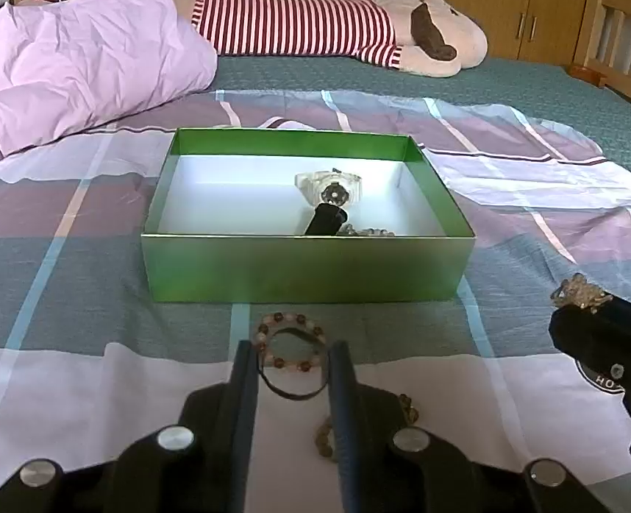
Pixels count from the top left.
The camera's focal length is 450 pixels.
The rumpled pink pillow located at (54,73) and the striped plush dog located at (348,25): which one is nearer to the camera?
rumpled pink pillow
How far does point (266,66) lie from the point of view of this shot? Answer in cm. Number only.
95.4
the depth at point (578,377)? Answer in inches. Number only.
13.3
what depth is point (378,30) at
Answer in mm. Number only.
1030
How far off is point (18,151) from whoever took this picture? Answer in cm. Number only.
53.9
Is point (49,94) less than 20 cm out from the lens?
No
